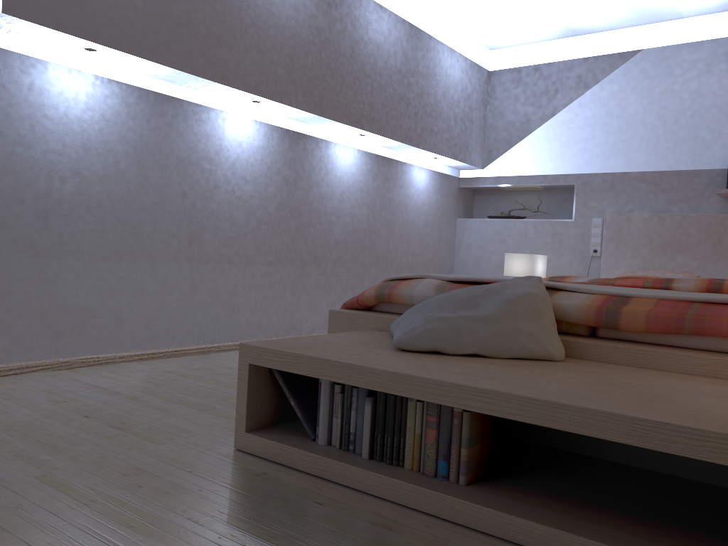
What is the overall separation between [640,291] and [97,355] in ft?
7.57

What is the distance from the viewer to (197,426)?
6.59ft

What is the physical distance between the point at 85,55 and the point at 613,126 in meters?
3.67

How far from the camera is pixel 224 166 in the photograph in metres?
3.42

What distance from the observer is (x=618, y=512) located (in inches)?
52.7

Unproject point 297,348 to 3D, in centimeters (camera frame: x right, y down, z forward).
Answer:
(-18, 21, 175)

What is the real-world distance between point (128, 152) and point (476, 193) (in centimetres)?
351

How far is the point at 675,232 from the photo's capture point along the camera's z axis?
438 centimetres

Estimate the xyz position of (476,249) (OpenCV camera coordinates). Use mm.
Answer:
(966, -198, 5403)

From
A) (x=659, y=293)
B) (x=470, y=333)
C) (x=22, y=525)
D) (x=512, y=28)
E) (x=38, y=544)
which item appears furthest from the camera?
(x=512, y=28)

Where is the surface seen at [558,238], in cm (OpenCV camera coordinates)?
(153, -27, 498)

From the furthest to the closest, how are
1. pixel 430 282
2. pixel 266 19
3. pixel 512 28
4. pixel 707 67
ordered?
pixel 512 28 → pixel 707 67 → pixel 266 19 → pixel 430 282

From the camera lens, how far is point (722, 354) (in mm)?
1724

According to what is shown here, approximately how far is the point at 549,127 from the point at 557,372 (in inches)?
151

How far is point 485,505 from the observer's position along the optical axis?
1339mm

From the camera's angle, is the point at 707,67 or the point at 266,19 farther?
the point at 707,67

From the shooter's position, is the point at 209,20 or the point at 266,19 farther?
the point at 266,19

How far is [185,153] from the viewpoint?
3213 millimetres

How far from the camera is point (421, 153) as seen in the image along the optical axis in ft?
15.7

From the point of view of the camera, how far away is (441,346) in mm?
1762

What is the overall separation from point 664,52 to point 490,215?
5.79 ft

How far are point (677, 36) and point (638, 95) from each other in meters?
0.46

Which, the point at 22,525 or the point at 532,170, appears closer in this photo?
the point at 22,525
